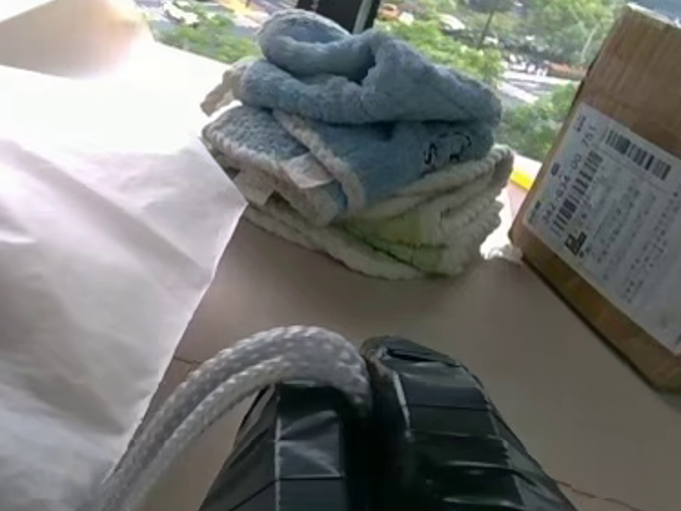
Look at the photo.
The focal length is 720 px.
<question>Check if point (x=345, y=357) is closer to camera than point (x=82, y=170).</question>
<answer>yes</answer>
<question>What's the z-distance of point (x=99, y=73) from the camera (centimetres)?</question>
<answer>around 41.7 cm</answer>
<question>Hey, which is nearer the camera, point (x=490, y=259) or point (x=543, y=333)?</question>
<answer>point (x=543, y=333)</answer>
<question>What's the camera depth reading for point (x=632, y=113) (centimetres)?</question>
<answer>around 34.0 cm</answer>
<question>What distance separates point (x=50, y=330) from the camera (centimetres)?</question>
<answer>around 15.0 cm</answer>
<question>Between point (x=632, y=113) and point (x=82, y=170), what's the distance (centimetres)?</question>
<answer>around 24.9 cm</answer>
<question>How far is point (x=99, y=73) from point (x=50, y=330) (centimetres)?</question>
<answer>around 30.4 cm</answer>
